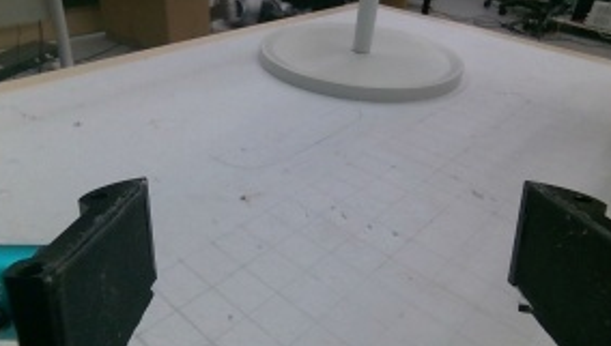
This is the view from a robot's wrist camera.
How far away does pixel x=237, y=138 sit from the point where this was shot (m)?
0.338
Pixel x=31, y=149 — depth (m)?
0.306
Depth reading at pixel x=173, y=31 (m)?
2.207
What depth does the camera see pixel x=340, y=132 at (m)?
0.359
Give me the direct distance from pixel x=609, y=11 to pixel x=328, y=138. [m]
3.335
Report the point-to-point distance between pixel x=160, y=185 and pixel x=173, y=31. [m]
2.114
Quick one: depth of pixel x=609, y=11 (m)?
2.948
